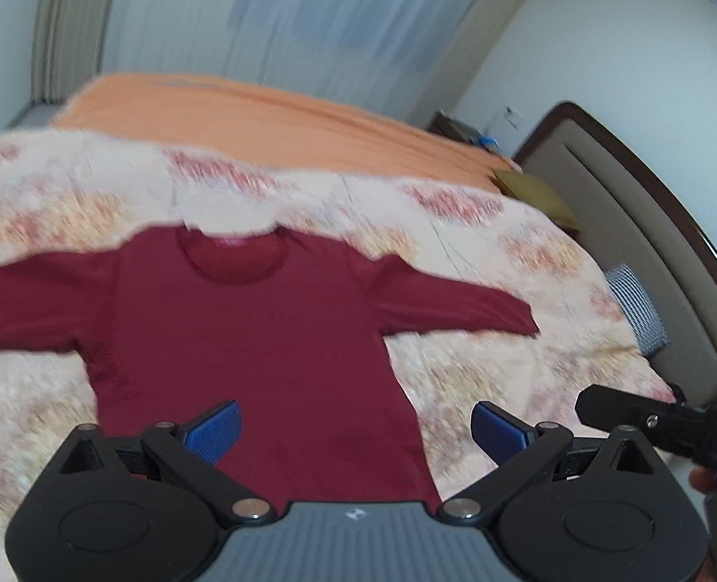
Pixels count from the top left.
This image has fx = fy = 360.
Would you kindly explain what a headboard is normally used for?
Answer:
A headboard is normally used to support a person's back or pillows at the head of a bed.
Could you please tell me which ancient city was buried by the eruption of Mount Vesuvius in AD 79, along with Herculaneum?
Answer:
Pompeii
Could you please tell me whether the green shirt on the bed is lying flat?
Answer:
The shirt is lying spread out flat, but it is maroon rather than green.
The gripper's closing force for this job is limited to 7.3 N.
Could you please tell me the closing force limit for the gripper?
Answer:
The gripper's closing force is limited to 7.3 N.
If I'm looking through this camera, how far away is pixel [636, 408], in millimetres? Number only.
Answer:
110
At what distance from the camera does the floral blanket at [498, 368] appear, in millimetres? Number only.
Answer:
601
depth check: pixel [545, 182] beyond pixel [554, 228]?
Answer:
yes
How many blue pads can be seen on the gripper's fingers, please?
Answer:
Two blue pads
